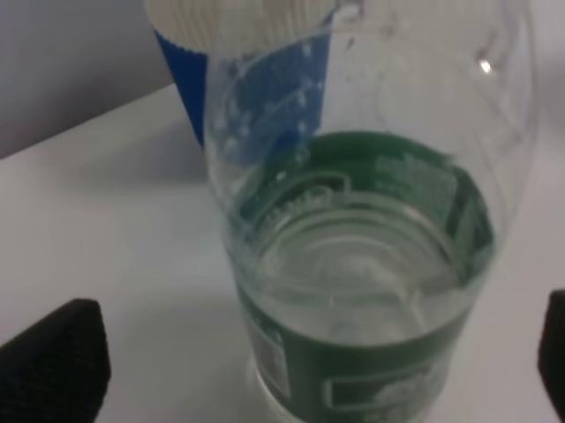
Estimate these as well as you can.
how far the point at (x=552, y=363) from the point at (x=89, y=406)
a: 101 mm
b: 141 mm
a
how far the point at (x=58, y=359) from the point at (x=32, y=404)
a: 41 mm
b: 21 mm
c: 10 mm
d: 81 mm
c
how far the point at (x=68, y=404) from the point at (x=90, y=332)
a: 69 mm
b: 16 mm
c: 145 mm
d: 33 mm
b
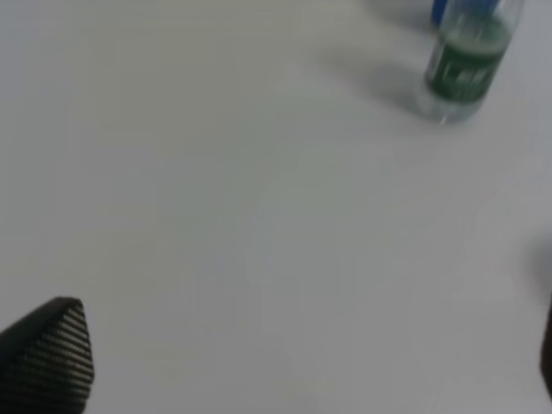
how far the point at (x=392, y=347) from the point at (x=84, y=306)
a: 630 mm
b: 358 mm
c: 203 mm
c
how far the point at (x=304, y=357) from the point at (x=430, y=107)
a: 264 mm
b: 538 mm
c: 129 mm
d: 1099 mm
a
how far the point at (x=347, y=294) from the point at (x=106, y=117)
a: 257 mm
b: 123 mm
a
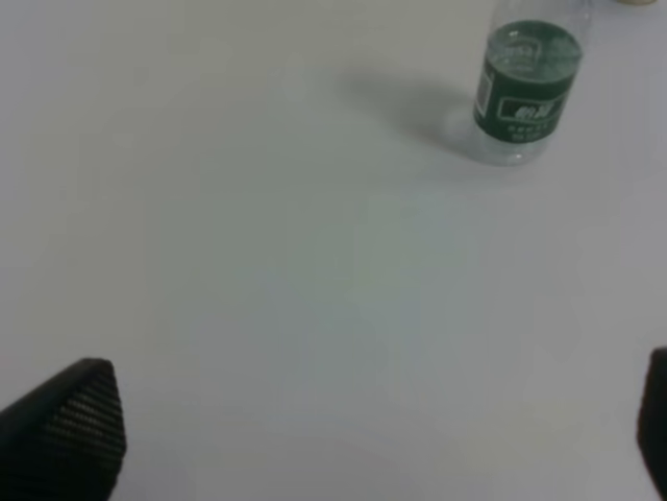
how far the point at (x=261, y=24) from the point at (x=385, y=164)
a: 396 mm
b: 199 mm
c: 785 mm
b
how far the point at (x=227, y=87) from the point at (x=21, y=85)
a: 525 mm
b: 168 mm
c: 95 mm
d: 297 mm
b
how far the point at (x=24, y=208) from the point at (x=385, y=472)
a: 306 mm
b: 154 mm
a
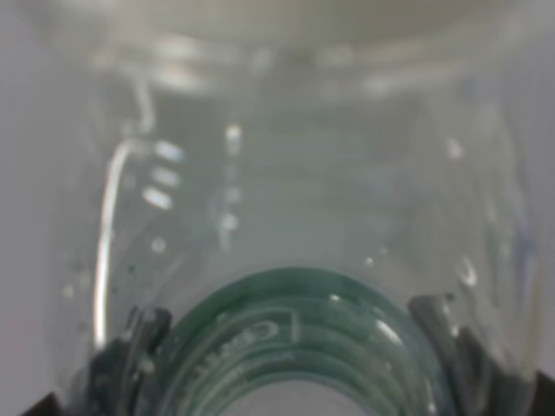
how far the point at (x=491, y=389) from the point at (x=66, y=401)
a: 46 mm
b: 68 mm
b
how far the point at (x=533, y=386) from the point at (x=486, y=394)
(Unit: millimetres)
10 mm
